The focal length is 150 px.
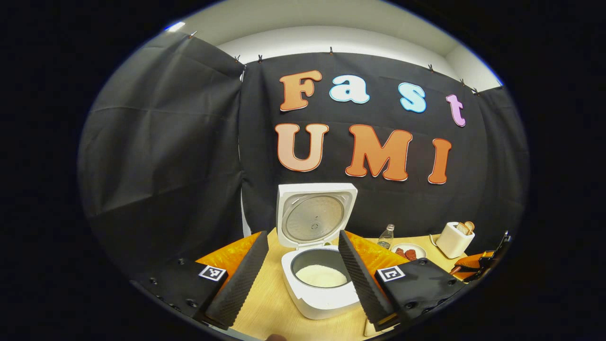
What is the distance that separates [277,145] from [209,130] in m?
0.41

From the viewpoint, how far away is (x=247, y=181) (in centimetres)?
95.0

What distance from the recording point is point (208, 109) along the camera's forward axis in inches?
25.53

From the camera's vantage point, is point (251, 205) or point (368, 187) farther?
point (251, 205)

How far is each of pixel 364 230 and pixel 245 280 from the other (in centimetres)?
86.3

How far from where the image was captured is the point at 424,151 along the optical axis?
635 mm

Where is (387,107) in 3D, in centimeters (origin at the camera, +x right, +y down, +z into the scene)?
(47.2, -40.5, 66.6)

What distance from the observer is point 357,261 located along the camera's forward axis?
0.09m

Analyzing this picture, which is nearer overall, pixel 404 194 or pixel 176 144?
pixel 176 144

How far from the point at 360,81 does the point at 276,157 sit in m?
0.73

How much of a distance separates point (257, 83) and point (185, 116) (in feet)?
1.87

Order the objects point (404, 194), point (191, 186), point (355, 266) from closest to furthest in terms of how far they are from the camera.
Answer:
1. point (355, 266)
2. point (191, 186)
3. point (404, 194)

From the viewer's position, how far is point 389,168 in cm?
70.3

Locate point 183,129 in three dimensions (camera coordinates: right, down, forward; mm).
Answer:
(-556, -228, 527)

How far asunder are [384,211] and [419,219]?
0.888ft

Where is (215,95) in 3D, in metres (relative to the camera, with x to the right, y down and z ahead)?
(-0.505, -0.509, 0.674)

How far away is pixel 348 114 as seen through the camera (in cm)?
73.0

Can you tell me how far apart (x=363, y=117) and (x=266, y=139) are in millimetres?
589

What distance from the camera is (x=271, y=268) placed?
463 mm

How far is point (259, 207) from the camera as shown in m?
0.97

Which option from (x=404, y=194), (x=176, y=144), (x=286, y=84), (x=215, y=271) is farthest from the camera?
(x=286, y=84)

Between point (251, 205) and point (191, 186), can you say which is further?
point (251, 205)

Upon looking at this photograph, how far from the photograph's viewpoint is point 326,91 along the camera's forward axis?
0.74 meters
